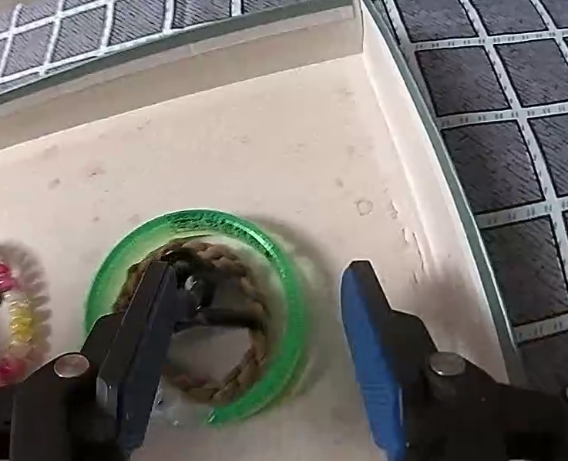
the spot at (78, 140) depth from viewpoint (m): 0.205
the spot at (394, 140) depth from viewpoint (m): 0.179
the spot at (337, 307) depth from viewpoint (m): 0.158
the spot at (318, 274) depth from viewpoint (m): 0.164
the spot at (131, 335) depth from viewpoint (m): 0.092
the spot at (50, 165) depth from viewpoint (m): 0.201
